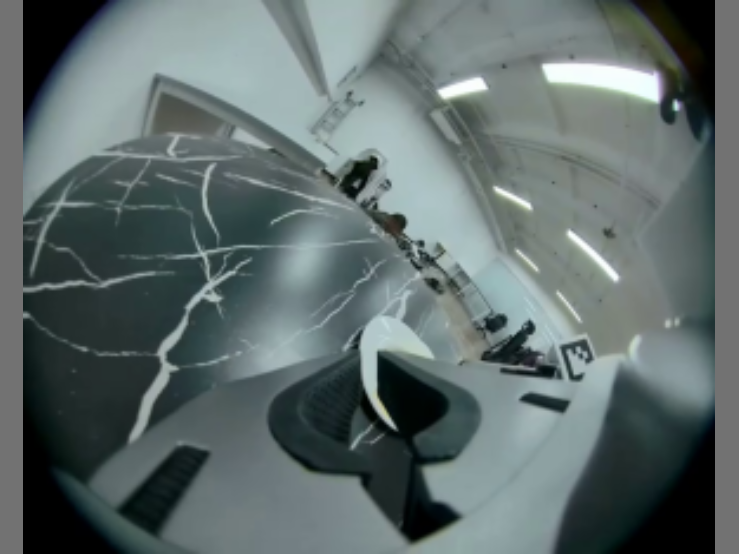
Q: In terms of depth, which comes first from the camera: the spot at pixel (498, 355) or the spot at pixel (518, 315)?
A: the spot at pixel (498, 355)
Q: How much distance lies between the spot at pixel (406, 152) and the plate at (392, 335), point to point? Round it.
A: 4.6 m
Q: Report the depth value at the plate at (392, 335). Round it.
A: 0.2 m
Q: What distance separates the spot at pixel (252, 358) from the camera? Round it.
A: 0.1 m
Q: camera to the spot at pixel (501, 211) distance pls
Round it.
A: 4.2 m
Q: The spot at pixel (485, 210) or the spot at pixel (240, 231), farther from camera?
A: the spot at pixel (485, 210)
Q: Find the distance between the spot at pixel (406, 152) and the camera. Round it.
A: 3.4 m
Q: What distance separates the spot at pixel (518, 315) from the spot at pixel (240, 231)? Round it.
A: 6.9 m
